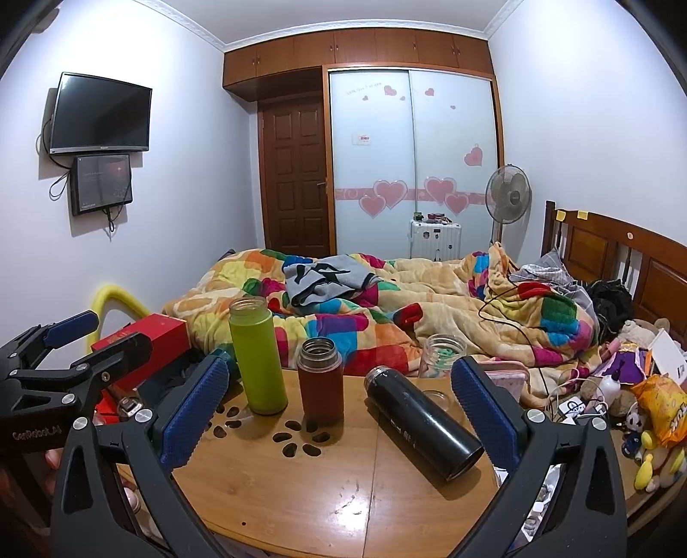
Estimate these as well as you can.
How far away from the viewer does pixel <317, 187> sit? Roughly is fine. about 2.8 meters
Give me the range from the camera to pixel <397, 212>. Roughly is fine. about 2.2 meters
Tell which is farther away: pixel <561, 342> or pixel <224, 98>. pixel <224, 98>
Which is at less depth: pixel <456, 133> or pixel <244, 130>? pixel <456, 133>
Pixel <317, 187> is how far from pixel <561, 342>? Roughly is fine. about 2.7 meters
